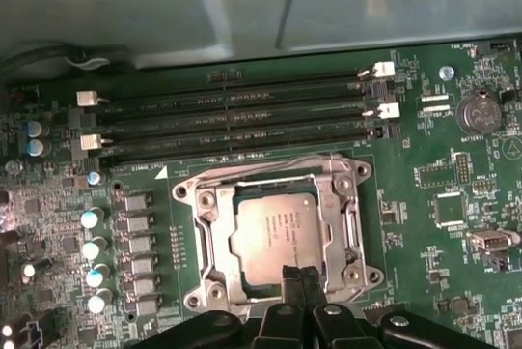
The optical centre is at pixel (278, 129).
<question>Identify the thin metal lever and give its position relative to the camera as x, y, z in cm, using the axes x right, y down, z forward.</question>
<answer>(-0.4, 2.5, 19.0)</answer>
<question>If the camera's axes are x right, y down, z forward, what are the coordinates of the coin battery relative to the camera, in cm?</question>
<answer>(10.5, -0.8, 20.0)</answer>
